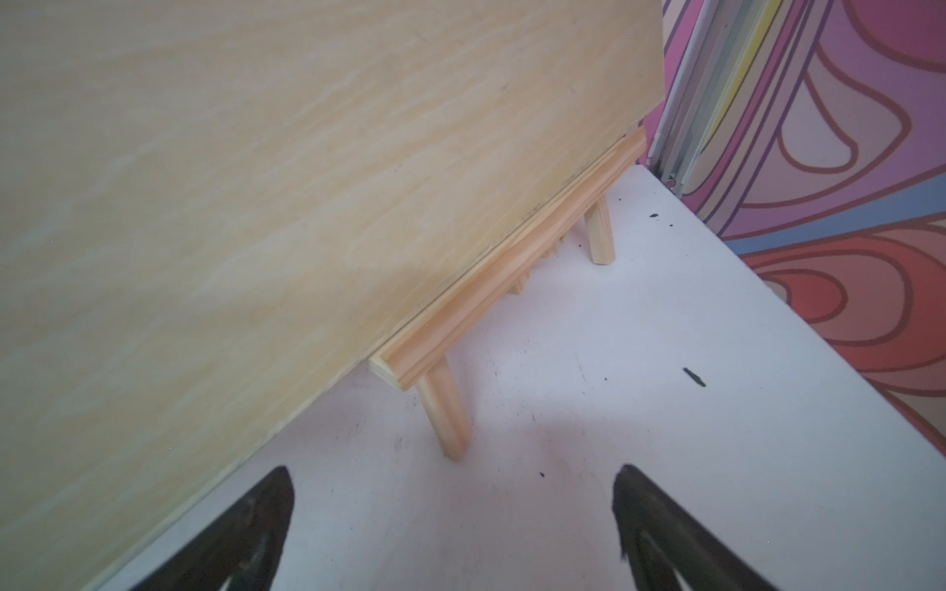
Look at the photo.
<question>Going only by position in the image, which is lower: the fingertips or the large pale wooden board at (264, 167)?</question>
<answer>the fingertips</answer>
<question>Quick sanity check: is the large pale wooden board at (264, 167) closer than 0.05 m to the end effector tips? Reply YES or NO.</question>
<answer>NO</answer>
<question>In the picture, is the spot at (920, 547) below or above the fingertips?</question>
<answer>below</answer>
